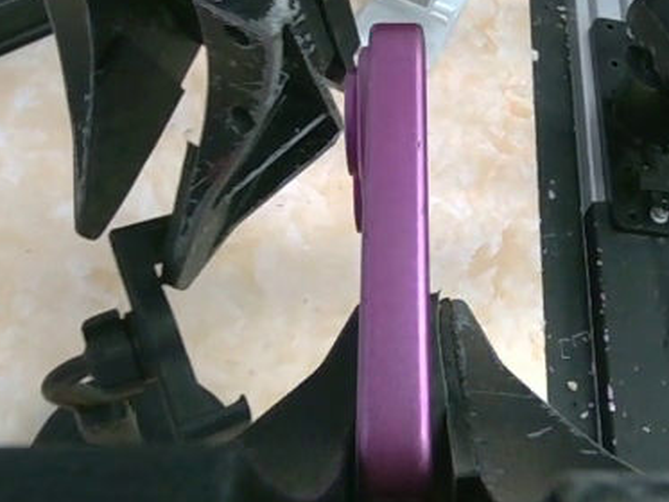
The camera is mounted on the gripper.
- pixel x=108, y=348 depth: 25.2 centimetres
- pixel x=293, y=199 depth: 51.9 centimetres
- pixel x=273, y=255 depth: 49.9 centimetres
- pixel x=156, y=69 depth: 25.9 centimetres
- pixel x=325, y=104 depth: 25.1 centimetres
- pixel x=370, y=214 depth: 9.1 centimetres
